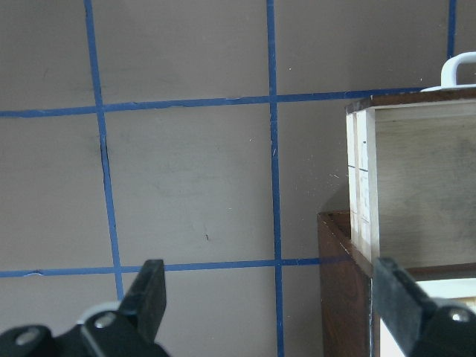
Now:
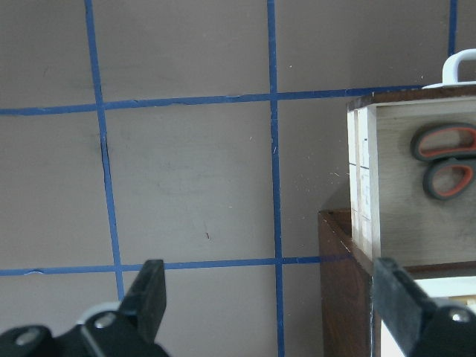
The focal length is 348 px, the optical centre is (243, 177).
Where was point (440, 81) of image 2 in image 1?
[439, 84]
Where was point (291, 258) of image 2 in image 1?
[290, 260]
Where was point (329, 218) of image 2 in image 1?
[329, 220]
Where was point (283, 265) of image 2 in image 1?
[283, 267]
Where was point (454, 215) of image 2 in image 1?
[452, 217]
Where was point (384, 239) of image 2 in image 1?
[383, 241]
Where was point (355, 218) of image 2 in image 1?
[354, 220]
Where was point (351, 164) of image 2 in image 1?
[350, 166]
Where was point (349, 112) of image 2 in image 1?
[348, 115]
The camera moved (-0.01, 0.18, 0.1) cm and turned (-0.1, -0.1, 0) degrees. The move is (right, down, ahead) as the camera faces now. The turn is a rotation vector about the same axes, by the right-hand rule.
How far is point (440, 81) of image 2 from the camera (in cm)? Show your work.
In image 1: (439, 84)
Lens distortion: small
With the camera's turn undone = (439, 84) rotated by (0.1, 0.1, 0) degrees = (440, 83)
Shift in y = 83 - 81 = 2 px, too small to triangulate
Depth: about 47.1 cm
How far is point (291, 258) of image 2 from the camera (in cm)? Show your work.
In image 1: (290, 260)
Lens distortion: small
With the camera's turn undone = (290, 260) rotated by (0.1, 0.1, 0) degrees = (291, 259)
Shift in y = 259 - 258 = 1 px, too small to triangulate
Depth: about 51.2 cm
